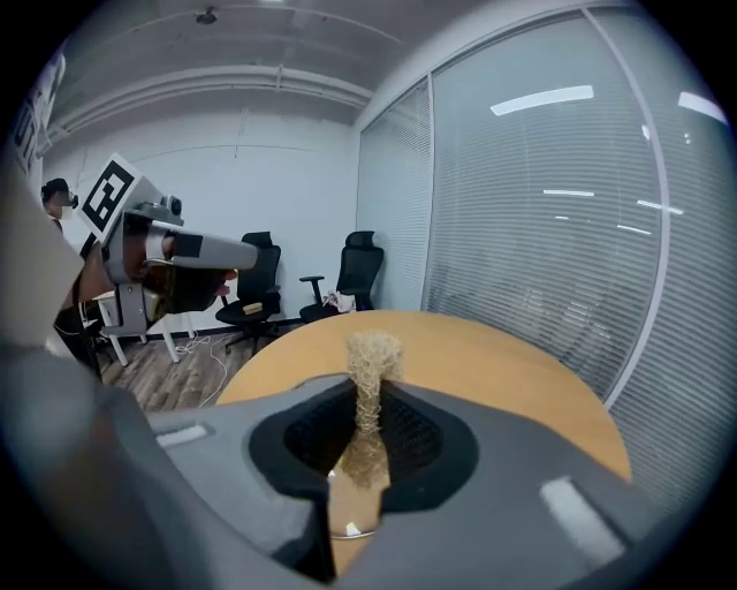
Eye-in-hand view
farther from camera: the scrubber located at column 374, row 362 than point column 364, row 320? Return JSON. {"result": false}
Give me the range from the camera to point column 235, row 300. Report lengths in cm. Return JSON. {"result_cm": 166.9}
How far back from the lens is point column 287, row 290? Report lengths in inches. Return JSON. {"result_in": 75.9}
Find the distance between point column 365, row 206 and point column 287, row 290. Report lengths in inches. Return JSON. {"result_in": 50.7}
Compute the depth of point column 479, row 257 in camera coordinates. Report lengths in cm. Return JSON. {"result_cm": 77.0}
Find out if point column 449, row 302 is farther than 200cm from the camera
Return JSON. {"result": false}
